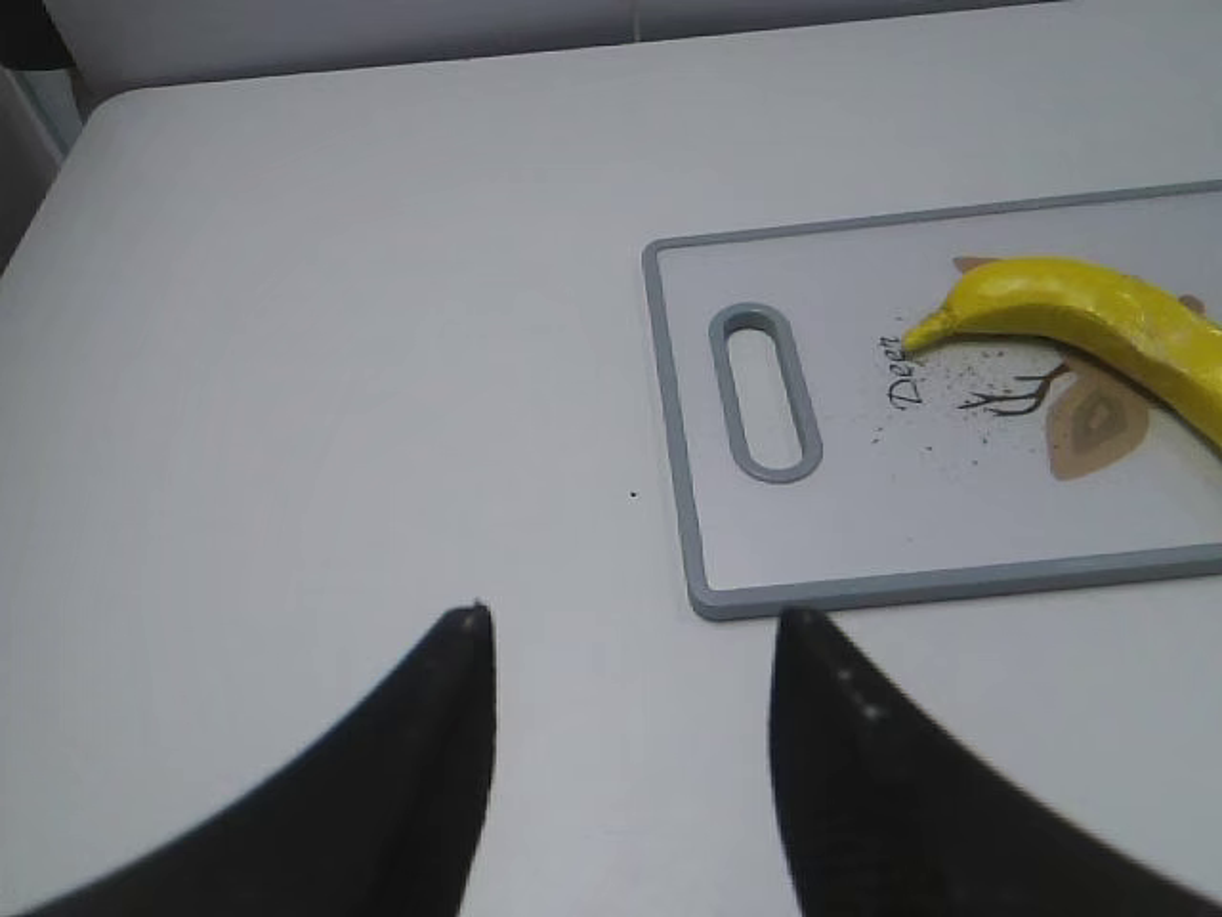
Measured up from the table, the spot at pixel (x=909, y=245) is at 0cm.
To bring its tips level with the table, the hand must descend 21cm.
